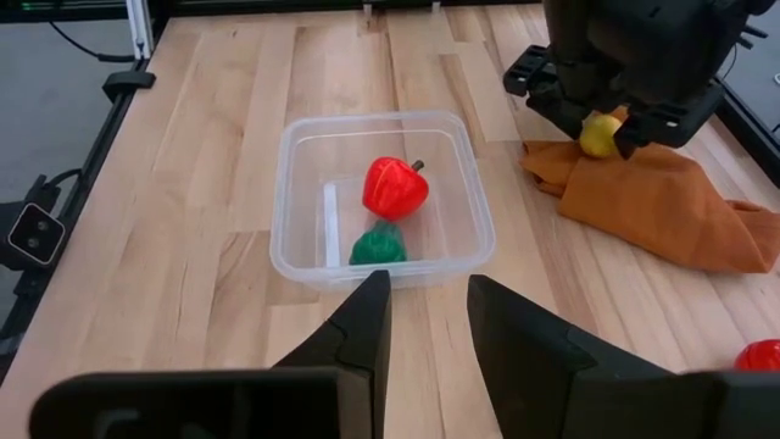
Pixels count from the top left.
Which way must the camera pan, right or left, for the lemon to arrive at the middle of the frame?
Answer: Right
With columns numbered from the left edge, is the column shift that would bring the lemon to the centre negative or positive?
Answer: Negative
Working up from the photo's lower edge, would the lemon be met later than the green pepper seen at column 378, row 249?
Answer: Yes
